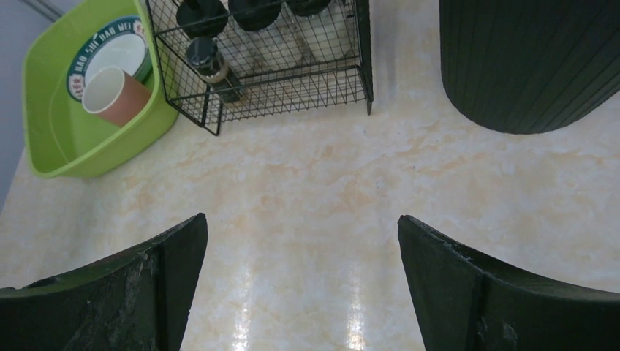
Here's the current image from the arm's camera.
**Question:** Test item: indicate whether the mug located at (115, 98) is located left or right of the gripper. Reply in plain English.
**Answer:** For the mug located at (115, 98), it's left.

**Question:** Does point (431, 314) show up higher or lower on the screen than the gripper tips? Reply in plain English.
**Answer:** In the picture, point (431, 314) appears lower than the gripper tips.

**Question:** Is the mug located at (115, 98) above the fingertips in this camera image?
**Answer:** Yes.

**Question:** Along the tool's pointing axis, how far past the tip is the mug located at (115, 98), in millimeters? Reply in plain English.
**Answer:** The mug located at (115, 98): 303 mm.

